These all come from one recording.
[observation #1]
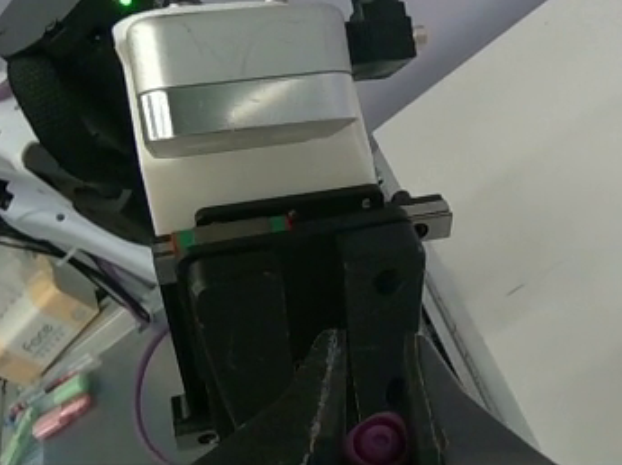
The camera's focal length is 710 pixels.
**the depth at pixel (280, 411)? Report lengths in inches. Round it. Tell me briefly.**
4 inches from the camera.

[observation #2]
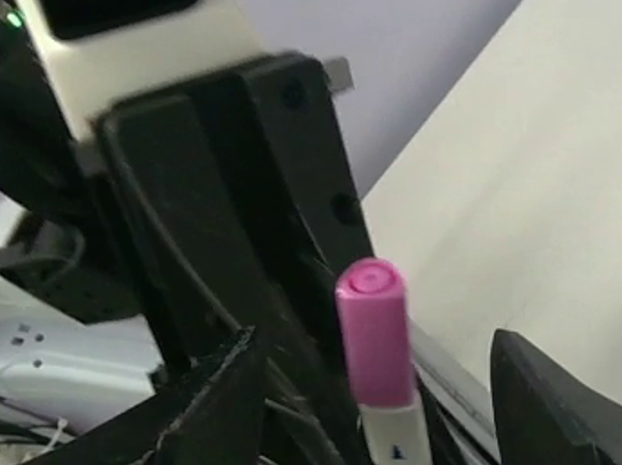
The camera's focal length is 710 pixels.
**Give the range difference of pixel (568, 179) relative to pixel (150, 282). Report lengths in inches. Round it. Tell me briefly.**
By about 15 inches.

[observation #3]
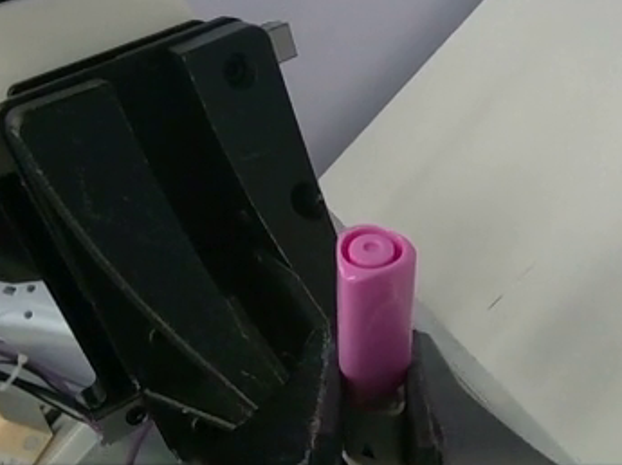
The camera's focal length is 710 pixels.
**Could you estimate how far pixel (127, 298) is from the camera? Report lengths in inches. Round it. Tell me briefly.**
Approximately 6 inches.

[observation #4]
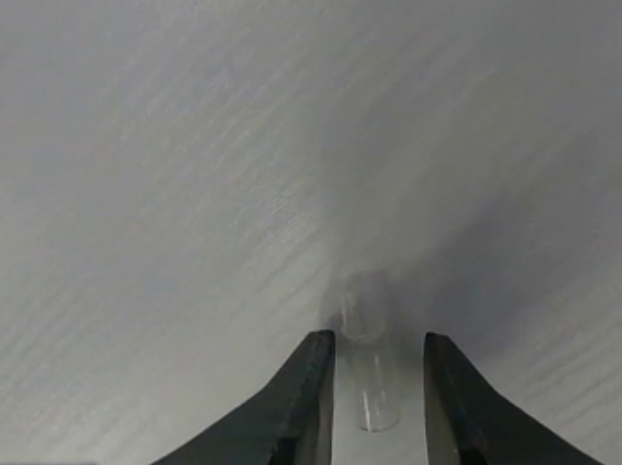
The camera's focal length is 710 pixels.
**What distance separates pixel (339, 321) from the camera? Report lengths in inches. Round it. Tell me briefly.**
Somewhere near 6 inches.

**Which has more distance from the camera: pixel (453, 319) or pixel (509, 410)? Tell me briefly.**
Pixel (453, 319), it's more distant.

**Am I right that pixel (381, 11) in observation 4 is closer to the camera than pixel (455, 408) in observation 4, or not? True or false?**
False

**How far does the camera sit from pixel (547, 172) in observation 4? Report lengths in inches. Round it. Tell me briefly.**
About 5 inches.

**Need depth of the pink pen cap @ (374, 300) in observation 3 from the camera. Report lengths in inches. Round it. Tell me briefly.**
It's roughly 4 inches from the lens.

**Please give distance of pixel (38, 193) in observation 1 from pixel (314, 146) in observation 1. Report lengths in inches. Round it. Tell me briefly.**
Roughly 14 inches in a straight line.

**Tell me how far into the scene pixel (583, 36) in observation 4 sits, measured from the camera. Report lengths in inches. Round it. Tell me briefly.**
5 inches.

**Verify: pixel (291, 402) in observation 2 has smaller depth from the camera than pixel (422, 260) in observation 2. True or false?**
True

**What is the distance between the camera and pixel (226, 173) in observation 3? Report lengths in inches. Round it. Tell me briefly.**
I'd say 6 inches.

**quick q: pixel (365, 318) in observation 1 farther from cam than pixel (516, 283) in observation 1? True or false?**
False

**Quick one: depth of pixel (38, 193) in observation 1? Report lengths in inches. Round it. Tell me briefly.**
20 inches.

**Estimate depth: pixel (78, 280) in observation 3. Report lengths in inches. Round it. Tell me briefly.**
It's roughly 6 inches from the lens.

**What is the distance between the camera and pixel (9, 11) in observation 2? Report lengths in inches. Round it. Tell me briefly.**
About 9 inches.

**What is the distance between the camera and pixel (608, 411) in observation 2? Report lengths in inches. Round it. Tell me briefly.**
Close to 4 inches.

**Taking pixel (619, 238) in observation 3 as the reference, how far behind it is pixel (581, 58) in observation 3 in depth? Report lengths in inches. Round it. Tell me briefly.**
Approximately 4 inches.

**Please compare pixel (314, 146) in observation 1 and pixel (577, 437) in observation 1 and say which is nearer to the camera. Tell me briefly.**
Pixel (314, 146) in observation 1 is nearer.

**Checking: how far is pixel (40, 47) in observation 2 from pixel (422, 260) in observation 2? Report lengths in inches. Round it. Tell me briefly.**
That's roughly 20 inches.

